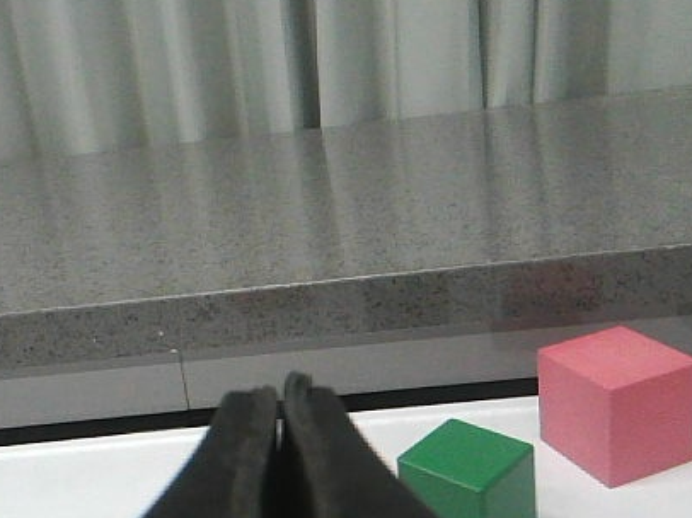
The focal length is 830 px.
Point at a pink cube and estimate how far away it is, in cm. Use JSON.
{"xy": [619, 391], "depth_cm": 44.4}
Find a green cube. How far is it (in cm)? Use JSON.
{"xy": [467, 471], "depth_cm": 40.5}
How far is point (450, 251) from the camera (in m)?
0.564
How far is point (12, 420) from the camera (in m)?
0.591
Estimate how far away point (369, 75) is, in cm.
114.9
